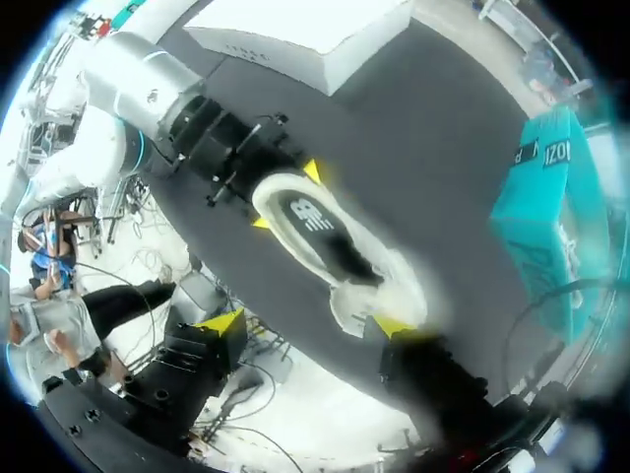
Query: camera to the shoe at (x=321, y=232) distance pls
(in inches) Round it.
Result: I'd estimate 10in.
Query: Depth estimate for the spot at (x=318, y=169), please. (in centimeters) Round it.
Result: It's roughly 30cm from the lens.
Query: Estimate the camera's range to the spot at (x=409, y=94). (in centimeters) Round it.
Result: About 25cm from the camera.
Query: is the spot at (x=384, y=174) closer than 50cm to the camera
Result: Yes.
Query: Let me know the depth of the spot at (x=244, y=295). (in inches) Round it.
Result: Roughly 14in.
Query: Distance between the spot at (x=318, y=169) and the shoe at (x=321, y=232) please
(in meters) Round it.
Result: The distance is about 0.10m.
